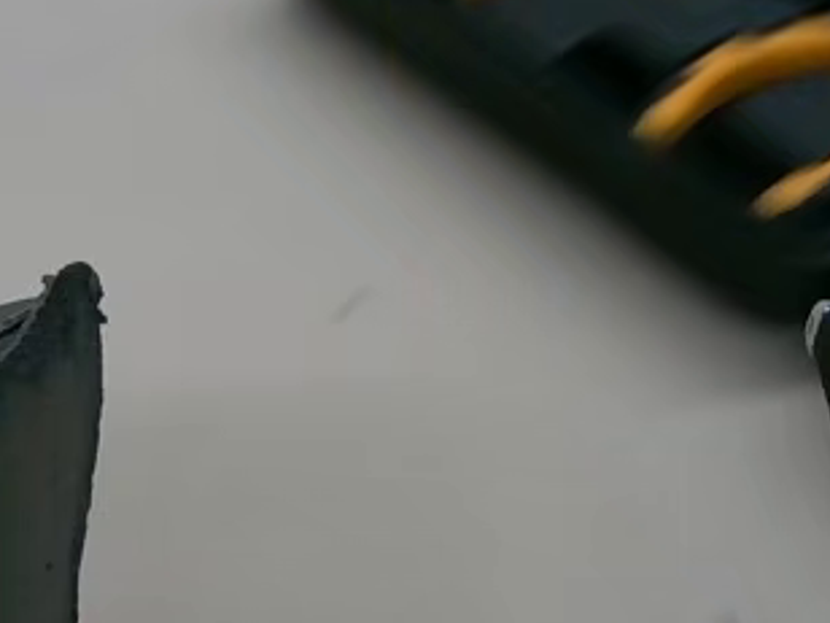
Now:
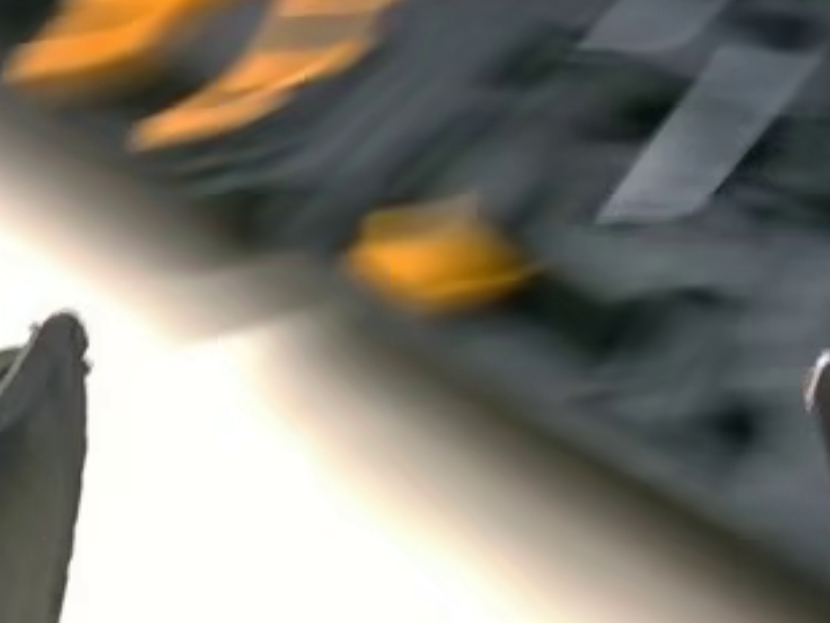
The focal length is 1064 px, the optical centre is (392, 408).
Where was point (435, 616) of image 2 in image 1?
out of view
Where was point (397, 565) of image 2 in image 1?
out of view
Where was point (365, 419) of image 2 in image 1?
out of view
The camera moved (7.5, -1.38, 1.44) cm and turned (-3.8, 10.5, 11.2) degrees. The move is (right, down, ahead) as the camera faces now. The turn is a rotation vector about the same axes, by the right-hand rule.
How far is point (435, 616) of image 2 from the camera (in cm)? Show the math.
In image 1: out of view, so can't triangulate
Estimated depth: about 19.0 cm
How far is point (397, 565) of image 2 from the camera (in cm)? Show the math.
In image 1: out of view, so can't triangulate
Estimated depth: about 19.4 cm
